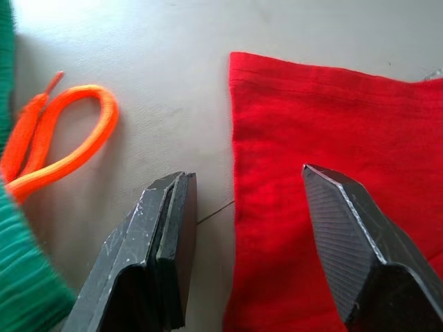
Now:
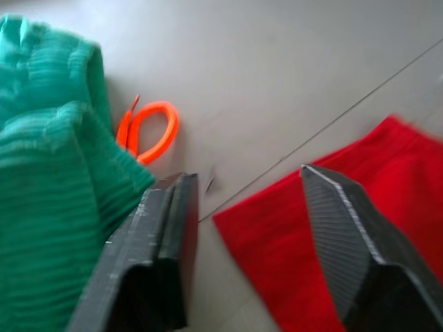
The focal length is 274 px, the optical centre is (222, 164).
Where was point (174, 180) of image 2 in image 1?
on the gripper
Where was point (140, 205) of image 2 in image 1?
on the gripper
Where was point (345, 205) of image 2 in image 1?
on the gripper
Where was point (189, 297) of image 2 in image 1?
on the gripper
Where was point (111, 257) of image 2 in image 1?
on the gripper
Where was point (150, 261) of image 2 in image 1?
on the gripper
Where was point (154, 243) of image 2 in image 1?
on the gripper
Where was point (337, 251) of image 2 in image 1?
on the gripper
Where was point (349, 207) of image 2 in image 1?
on the gripper
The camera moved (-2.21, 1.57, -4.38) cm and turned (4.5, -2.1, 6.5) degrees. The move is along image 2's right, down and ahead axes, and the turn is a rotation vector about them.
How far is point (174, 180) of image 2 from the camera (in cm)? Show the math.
Same point in image 1: it moves with the camera, so can't triangulate
Estimated depth ≈ 7.9 cm
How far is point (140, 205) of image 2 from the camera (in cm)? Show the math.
Same point in image 1: it moves with the camera, so can't triangulate
Estimated depth ≈ 6.8 cm
